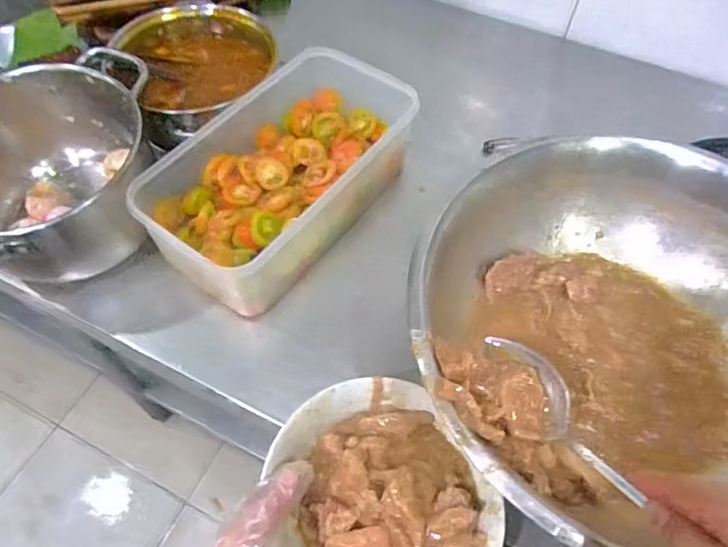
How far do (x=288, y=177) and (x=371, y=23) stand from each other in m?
0.331

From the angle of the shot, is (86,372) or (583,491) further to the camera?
(86,372)

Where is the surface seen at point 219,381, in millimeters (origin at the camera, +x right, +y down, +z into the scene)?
(-145, 108, 526)

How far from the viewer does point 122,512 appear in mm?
1374

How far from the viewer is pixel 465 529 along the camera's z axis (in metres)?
0.365

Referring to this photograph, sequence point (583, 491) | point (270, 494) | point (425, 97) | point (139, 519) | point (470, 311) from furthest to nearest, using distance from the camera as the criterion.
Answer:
point (139, 519) → point (425, 97) → point (470, 311) → point (583, 491) → point (270, 494)

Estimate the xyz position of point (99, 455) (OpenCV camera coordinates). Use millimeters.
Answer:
(-719, 493, 1427)

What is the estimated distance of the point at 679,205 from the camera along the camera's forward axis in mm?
514

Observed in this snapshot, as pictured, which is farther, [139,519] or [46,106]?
[139,519]

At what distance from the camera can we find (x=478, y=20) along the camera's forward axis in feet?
2.623

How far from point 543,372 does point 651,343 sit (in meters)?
0.206

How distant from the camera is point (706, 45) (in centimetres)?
77.6

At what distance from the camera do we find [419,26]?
0.788m

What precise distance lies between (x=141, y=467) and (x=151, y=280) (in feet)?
3.439

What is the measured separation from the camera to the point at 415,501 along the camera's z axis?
14.53 inches

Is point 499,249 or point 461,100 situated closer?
point 499,249

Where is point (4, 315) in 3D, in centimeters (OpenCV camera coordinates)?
(-100.5, 11.8, 147.0)

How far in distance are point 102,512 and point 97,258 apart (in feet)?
3.654

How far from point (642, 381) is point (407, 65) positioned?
1.703 feet

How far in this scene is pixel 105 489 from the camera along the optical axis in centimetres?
139.1

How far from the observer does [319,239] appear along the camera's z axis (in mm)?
544

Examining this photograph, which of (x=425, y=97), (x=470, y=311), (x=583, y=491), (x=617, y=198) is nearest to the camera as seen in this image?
(x=583, y=491)

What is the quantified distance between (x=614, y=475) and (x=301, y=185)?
0.414 meters
